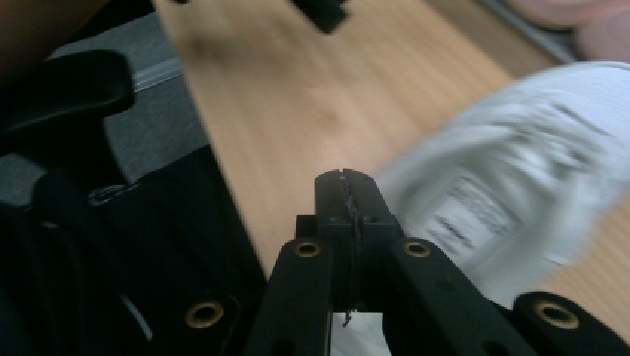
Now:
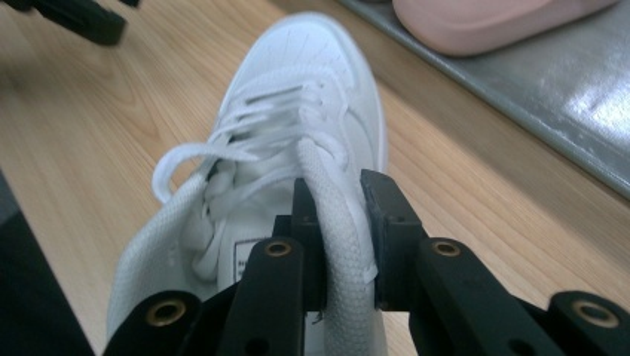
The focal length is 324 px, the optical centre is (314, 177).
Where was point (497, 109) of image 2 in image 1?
out of view
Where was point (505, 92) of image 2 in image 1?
out of view
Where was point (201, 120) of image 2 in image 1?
[375, 114]
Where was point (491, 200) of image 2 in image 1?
out of view
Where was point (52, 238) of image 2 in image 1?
[243, 188]
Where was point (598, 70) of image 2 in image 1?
out of view
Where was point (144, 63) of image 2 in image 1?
[326, 55]
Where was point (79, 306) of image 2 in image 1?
[263, 250]
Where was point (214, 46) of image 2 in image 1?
[389, 51]
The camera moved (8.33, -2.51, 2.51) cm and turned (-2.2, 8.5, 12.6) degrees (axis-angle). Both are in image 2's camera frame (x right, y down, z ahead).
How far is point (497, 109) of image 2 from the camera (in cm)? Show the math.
Match in image 1: out of view, so can't triangulate
Estimated depth ≈ 23.9 cm
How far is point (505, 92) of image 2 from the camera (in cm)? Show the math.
Match in image 1: out of view, so can't triangulate
Estimated depth ≈ 24.3 cm
